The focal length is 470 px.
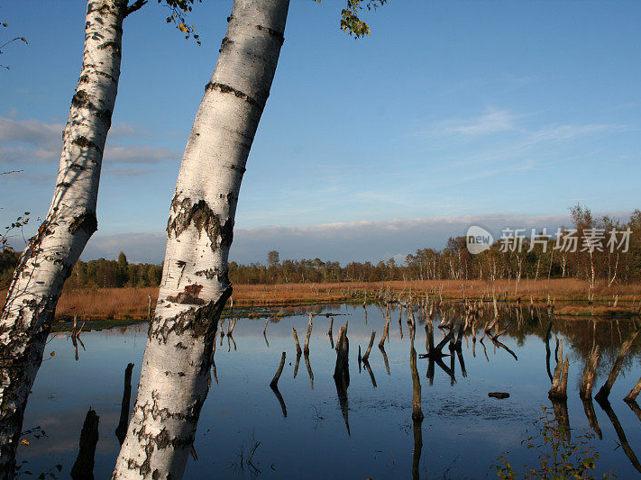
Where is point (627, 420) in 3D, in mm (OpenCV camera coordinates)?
(10038, 5898, 15789)

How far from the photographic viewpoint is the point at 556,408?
16.9m

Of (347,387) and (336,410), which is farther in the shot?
(347,387)

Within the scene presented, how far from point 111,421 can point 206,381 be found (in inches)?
607

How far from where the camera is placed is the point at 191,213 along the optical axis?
1809 mm

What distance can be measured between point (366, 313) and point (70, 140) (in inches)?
1827

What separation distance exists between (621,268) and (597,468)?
5117cm

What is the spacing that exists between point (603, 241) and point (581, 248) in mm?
2650

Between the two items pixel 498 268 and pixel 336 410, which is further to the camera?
pixel 498 268

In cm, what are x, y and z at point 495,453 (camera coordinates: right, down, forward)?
(469, 574, 1285)

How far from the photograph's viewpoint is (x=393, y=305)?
56.2 metres

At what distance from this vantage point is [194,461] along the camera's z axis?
12.0m

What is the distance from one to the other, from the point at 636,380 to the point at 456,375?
787 cm

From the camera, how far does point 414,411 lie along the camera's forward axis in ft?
51.1

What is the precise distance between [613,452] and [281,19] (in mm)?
15278

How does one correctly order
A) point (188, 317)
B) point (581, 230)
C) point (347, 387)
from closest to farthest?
point (188, 317) < point (347, 387) < point (581, 230)

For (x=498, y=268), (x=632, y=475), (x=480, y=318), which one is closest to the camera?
(x=632, y=475)

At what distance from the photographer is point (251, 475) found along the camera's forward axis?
1130cm

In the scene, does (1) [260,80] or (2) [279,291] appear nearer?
(1) [260,80]

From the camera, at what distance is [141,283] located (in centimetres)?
7079

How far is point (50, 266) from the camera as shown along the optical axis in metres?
3.11

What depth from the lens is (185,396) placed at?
1770mm

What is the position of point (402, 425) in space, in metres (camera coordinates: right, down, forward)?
(2.58, 5.88, 15.04)
